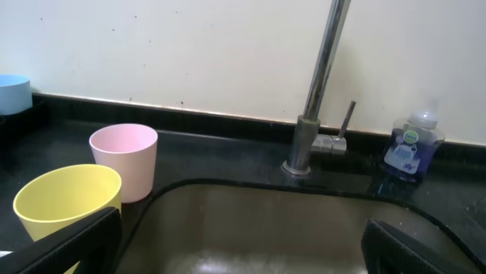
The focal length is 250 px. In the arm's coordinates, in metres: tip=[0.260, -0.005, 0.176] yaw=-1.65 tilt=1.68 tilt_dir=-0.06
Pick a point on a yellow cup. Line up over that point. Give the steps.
Yellow cup: pixel (69, 205)
Going straight down, the gripper lands: below the picture
Error right in the picture ≈ -0.176 m
Error up in the picture ≈ 0.103 m
Picture right, in the arm's axes = (cos(yaw), sin(yaw)) = (cos(-1.65), sin(-1.65)) = (-0.079, -0.997)
Picture up, in the arm's axes = (-sin(yaw), cos(yaw)) = (0.997, -0.079)
Move = error right · picture right + error up · picture up = -0.176 · (-0.079, -0.997) + 0.103 · (0.997, -0.079) = (0.117, 0.167) m
Target = tip + move = (0.260, -0.005) + (0.117, 0.167) = (0.377, 0.162) m
Length of the move = √(0.117² + 0.167²) = 0.204 m
Already lined up (within 0.02 m)? 0.204 ≥ 0.02, so no
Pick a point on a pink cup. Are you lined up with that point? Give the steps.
Pink cup: pixel (125, 159)
Going straight down, the gripper lands: below the picture
Error right in the picture ≈ -0.139 m
Error up in the picture ≈ 0.157 m
Picture right, in the arm's axes = (cos(yaw), sin(yaw)) = (cos(-1.65), sin(-1.65)) = (-0.079, -0.997)
Picture up, in the arm's axes = (-sin(yaw), cos(yaw)) = (0.997, -0.079)
Move = error right · picture right + error up · picture up = -0.139 · (-0.079, -0.997) + 0.157 · (0.997, -0.079) = (0.168, 0.126) m
Target = tip + move = (0.260, -0.005) + (0.168, 0.126) = (0.428, 0.121) m
Length of the move = √(0.168² + 0.126²) = 0.210 m
Lined up (within 0.02 m)? 0.210 ≥ 0.02, so no
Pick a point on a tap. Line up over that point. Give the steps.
Tap: pixel (319, 100)
Going straight down, the gripper lands: below the picture
Error right in the picture ≈ 0.106 m
Error up in the picture ≈ 0.321 m
Picture right, in the arm's axes = (cos(yaw), sin(yaw)) = (cos(-1.65), sin(-1.65)) = (-0.079, -0.997)
Picture up, in the arm's axes = (-sin(yaw), cos(yaw)) = (0.997, -0.079)
Move = error right · picture right + error up · picture up = 0.106 · (-0.079, -0.997) + 0.321 · (0.997, -0.079) = (0.312, -0.131) m
Target = tip + move = (0.260, -0.005) + (0.312, -0.131) = (0.572, -0.136) m
Length of the move = √(0.312² + (-0.131)²) = 0.338 m
Already lined up (within 0.02 m)? 0.338 ≥ 0.02, so no
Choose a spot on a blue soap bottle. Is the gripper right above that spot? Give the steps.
Blue soap bottle: pixel (411, 147)
Going straight down, the gripper lands: below the picture
Error right in the picture ≈ 0.286 m
Error up in the picture ≈ 0.324 m
Picture right, in the arm's axes = (cos(yaw), sin(yaw)) = (cos(-1.65), sin(-1.65)) = (-0.079, -0.997)
Picture up, in the arm's axes = (-sin(yaw), cos(yaw)) = (0.997, -0.079)
Move = error right · picture right + error up · picture up = 0.286 · (-0.079, -0.997) + 0.324 · (0.997, -0.079) = (0.300, -0.311) m
Target = tip + move = (0.260, -0.005) + (0.300, -0.311) = (0.560, -0.316) m
Length of the move = √(0.300² + (-0.311)²) = 0.432 m
Lined up (within 0.02 m)? 0.432 ≥ 0.02, so no
